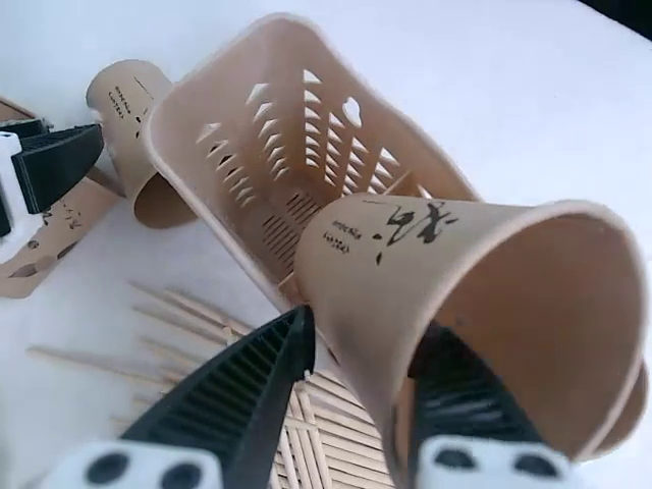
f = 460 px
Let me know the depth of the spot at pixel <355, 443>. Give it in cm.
28.0cm.
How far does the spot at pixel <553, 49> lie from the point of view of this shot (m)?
0.338m.
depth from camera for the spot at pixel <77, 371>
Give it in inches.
11.4in.
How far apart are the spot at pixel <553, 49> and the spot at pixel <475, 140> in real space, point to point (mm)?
94mm.
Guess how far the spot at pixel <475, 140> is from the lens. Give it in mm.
324mm.
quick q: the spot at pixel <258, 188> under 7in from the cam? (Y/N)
N.
